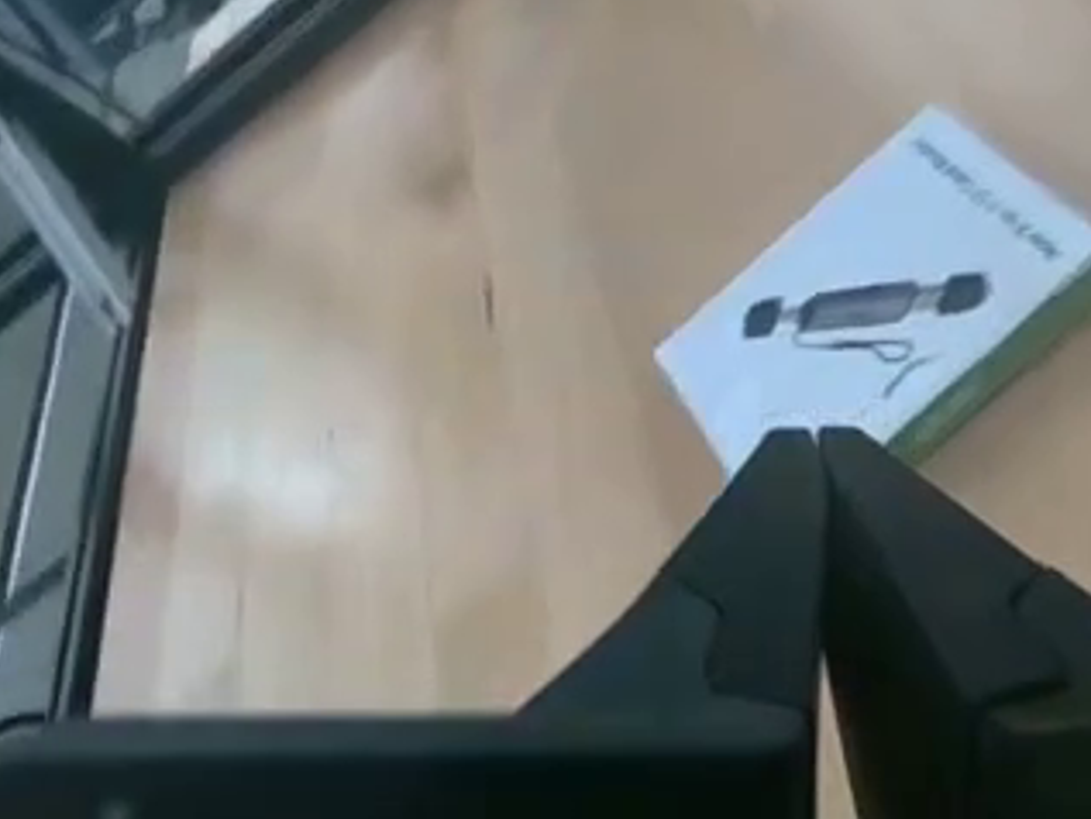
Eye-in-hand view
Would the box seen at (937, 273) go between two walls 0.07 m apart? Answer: no
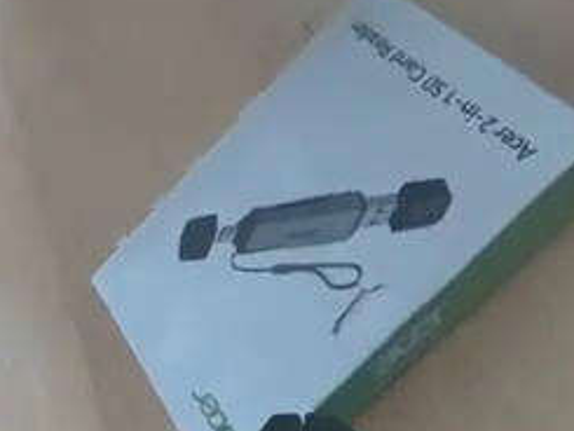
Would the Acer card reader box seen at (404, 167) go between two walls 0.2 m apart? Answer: yes
